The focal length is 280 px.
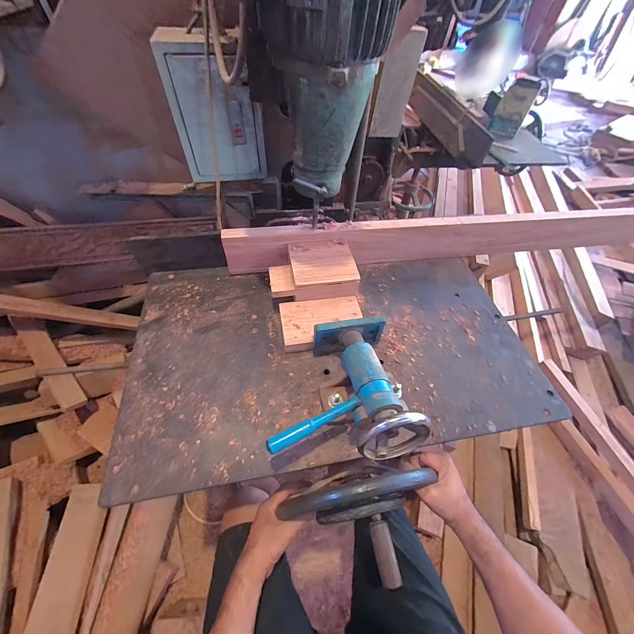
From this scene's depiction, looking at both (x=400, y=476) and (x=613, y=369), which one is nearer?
(x=400, y=476)

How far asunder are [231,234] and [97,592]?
91.7 centimetres

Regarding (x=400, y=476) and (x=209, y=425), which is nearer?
(x=400, y=476)

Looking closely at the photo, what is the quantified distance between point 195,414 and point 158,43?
678 millimetres

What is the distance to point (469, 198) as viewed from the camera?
1.684m

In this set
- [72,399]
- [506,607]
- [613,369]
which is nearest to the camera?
[506,607]

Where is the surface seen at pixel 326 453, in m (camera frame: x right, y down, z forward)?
(0.015, 0.207, 0.428)

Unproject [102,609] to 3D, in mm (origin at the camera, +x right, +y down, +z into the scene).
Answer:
(-504, 688, 663)

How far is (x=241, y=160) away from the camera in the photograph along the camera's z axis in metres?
0.701

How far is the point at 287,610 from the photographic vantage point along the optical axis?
17.52 inches

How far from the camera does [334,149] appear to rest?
0.416 metres

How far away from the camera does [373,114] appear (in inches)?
35.47

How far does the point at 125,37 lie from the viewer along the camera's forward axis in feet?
1.922

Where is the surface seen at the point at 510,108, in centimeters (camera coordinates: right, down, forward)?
(68.4, -73.6, 99.4)

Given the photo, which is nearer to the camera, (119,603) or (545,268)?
(119,603)

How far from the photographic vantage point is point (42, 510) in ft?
2.486

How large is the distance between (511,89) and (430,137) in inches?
11.28

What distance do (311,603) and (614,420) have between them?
4.139ft

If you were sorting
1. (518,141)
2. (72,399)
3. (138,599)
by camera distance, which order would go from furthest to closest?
(518,141), (72,399), (138,599)

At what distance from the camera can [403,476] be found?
15.74 inches

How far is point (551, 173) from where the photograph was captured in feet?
6.601

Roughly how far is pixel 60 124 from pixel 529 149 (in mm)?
1531

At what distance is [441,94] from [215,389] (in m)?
1.331
